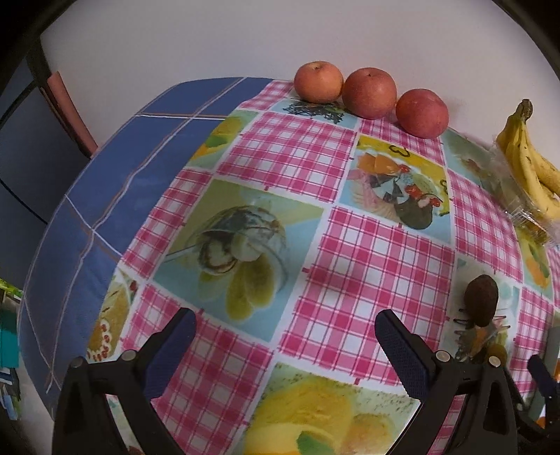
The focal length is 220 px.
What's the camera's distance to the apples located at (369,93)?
20.2 centimeters

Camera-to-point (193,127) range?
25.5 centimeters

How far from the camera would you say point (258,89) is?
29.3 centimeters

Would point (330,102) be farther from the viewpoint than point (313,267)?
yes

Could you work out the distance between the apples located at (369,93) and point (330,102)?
6.7 centimeters

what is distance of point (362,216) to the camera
17.2 centimeters

